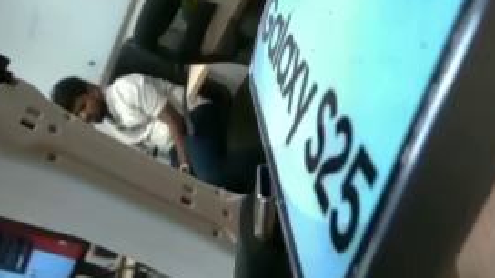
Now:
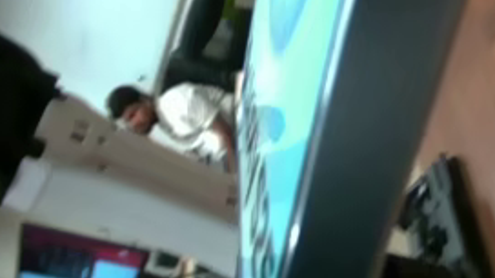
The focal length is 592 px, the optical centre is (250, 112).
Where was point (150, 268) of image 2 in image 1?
[89, 258]
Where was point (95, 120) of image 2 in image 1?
[47, 108]
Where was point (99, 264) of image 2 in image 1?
[35, 252]
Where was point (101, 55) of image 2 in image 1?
[50, 41]
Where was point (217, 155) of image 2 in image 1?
[165, 146]
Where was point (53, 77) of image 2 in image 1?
[4, 60]
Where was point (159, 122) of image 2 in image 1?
[107, 113]
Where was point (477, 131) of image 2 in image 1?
hidden
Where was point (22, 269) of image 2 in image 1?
out of view
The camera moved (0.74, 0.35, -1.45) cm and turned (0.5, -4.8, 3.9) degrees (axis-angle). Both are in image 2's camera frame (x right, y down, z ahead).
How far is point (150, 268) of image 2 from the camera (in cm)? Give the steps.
In image 1: (89, 258)
Lens distortion: small
Corrected for the turn = (89, 258) rotated by (-0.5, 4.8, -3.9) degrees = (151, 270)
Parallax in y = 270 − 268 = 2 px, too small to triangulate
Depth by eye ≈ 168.5 cm
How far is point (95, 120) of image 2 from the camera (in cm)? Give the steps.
In image 1: (47, 108)
Lens distortion: small
Corrected for the turn = (47, 108) rotated by (-0.5, 4.8, -3.9) degrees = (101, 125)
Parallax in x = 101 − 95 = 6 px, too small to triangulate
Depth by eye ≈ 36.1 cm
